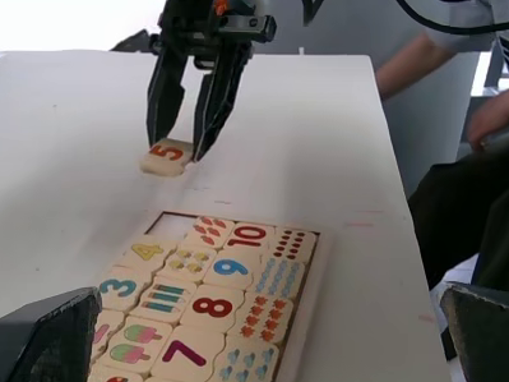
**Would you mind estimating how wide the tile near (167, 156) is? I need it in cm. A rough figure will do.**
About 3 cm across.

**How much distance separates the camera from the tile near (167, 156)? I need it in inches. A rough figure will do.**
Maybe 14 in.

